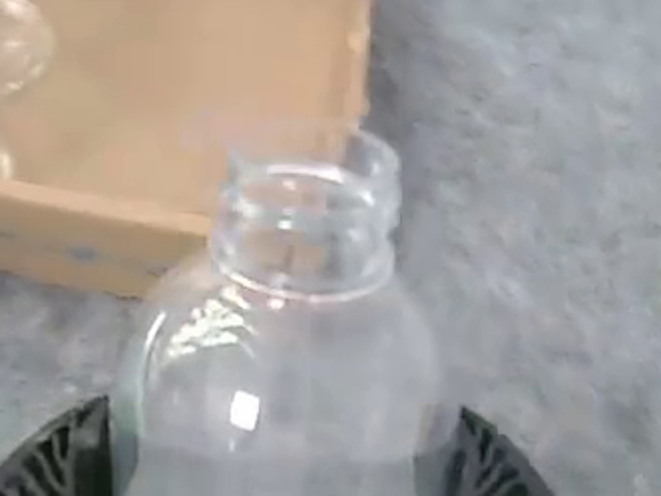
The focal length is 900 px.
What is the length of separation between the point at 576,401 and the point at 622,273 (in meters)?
0.05

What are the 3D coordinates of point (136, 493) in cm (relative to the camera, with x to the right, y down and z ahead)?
(-2.7, 3.4, 12.3)

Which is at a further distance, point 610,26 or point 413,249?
point 610,26

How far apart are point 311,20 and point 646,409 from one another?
0.17m

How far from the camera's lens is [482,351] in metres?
0.27

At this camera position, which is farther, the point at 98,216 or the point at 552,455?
the point at 552,455

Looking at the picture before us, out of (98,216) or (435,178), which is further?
(435,178)

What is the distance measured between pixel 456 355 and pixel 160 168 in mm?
110

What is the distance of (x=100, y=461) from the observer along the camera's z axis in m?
0.12

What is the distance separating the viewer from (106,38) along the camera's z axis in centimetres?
30.7

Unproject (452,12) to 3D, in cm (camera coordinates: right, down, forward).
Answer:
(4.4, -8.5, 32.9)

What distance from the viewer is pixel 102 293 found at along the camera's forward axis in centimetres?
26.3

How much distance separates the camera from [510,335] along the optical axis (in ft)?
0.90

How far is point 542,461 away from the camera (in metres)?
0.26

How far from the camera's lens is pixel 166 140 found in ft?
0.95

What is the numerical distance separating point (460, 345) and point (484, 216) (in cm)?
4.6

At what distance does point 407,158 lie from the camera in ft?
0.98

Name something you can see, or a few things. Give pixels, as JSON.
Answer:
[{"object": "open bottle", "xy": [279, 337]}]
